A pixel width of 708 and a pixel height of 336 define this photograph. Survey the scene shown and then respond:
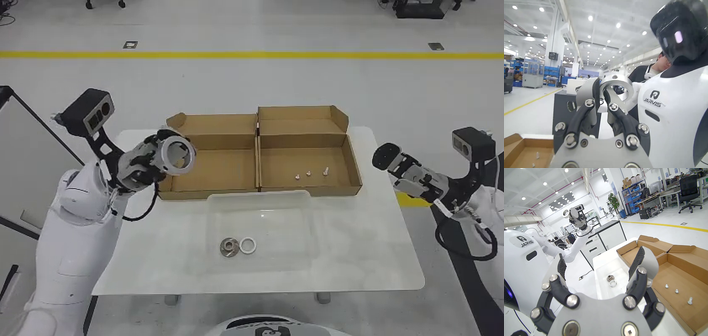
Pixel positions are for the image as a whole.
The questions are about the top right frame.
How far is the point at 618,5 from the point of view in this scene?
4.622 meters

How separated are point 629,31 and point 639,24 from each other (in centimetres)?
81.0

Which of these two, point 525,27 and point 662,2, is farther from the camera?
point 525,27

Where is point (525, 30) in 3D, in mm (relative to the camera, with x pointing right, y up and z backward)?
(-6348, 4274, -5783)

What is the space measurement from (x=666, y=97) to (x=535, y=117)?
286.8 centimetres

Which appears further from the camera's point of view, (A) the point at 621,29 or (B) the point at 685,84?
(A) the point at 621,29

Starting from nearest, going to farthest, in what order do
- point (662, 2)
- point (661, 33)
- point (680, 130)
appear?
point (680, 130) → point (661, 33) → point (662, 2)

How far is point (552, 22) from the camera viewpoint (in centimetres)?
545.8

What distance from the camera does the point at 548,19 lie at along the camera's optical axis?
18.124 ft

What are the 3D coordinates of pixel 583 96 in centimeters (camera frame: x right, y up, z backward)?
(-2.5, -1.4, -9.3)

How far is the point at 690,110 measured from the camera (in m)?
0.205

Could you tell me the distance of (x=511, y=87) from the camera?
3407mm

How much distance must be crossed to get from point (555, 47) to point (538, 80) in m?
2.785

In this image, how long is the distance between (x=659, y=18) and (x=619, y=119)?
15.53 inches

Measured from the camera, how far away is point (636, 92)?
20.96 inches

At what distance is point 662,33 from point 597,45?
8.819 meters

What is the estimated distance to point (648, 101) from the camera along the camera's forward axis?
308 mm

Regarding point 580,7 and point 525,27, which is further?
point 525,27

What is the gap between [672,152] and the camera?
0.228 m

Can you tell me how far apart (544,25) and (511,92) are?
5.541m

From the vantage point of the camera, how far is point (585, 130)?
0.246 ft

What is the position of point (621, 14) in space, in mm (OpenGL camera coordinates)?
(955, 4315, -5096)

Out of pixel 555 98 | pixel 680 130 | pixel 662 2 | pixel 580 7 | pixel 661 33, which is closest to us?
pixel 680 130
